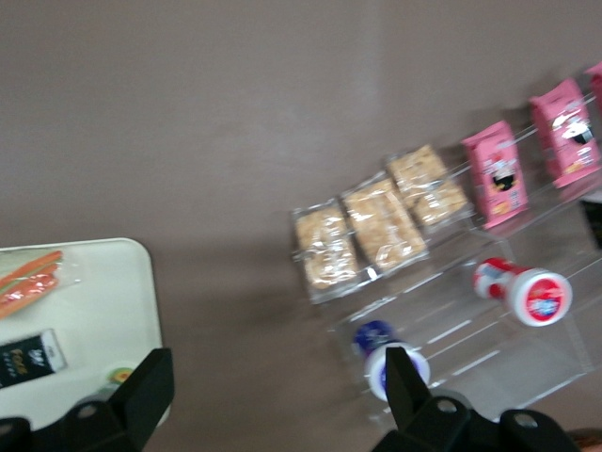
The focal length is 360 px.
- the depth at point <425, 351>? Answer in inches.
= 20.9
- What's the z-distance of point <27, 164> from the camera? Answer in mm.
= 446
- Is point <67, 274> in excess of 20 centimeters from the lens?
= Yes.
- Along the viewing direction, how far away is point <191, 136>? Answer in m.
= 0.463
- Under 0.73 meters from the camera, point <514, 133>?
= Yes.
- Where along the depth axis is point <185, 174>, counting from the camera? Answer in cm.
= 46.8
